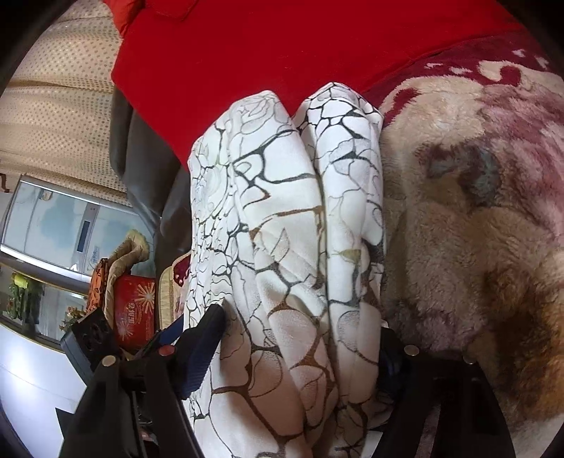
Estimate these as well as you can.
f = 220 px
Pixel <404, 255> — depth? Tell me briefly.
Around 116 mm.
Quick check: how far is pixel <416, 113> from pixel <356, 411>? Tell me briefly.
Somewhere around 192 mm.
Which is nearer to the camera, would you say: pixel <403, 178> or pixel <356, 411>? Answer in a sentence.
Pixel <356, 411> is nearer.
